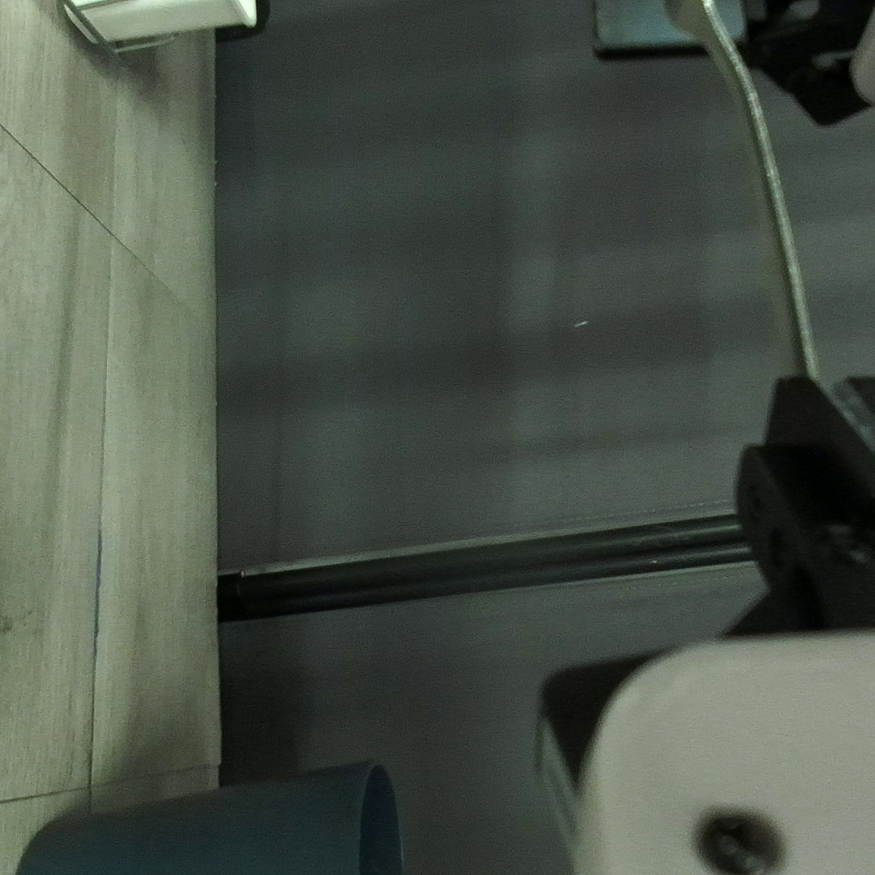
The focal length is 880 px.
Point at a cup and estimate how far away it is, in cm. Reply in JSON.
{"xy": [224, 830], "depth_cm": 35.8}
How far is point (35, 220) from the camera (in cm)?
44.4
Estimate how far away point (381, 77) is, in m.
0.767
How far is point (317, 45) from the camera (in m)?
0.778
